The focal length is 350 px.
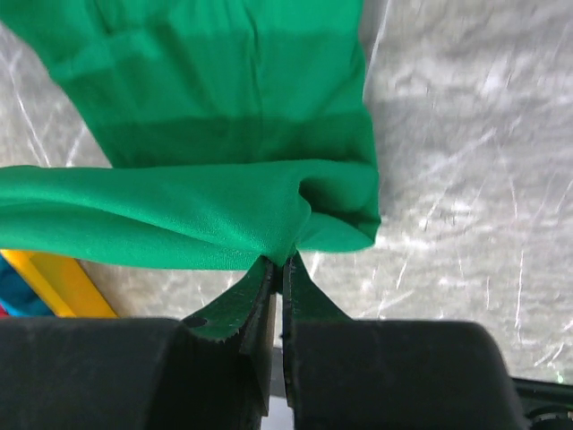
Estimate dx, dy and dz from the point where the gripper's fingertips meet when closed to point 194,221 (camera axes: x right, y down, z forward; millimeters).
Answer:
(-37, -15, 1)

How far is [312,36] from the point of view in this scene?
0.20m

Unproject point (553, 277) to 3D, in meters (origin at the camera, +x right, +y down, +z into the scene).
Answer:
(0.199, 0.049, 0.266)

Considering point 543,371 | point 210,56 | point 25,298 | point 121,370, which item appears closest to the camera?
point 121,370

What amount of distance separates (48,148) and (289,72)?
263 mm

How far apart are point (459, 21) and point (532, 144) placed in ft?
0.29

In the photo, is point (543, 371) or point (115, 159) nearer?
point (115, 159)

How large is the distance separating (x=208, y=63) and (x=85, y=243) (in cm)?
13.6

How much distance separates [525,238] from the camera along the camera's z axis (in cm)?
25.3

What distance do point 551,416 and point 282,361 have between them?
42.3 cm

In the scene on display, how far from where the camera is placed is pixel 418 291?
314 millimetres

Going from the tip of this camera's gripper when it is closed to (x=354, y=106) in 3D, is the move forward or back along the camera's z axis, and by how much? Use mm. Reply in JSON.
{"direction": "forward", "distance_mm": 72}

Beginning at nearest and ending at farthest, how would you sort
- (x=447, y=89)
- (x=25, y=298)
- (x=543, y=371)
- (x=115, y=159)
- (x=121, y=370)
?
(x=121, y=370), (x=447, y=89), (x=115, y=159), (x=543, y=371), (x=25, y=298)

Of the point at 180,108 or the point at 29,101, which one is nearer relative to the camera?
the point at 180,108

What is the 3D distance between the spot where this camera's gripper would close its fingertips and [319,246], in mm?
125

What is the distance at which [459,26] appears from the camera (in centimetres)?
18.8

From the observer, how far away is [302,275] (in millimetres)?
110

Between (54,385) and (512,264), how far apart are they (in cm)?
30.6

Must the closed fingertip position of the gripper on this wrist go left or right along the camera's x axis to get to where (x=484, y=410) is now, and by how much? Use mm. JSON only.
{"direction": "right", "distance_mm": 21}

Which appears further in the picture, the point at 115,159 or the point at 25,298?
the point at 25,298

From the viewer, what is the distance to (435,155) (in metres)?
0.23

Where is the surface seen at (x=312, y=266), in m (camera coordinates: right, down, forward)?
(0.017, 0.050, 0.332)

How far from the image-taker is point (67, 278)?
42.7cm

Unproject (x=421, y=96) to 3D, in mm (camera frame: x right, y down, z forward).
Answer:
(78, -72, 215)

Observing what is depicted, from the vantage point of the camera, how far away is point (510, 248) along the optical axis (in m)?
0.26

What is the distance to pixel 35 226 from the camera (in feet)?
0.70

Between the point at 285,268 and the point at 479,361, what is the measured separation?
91mm
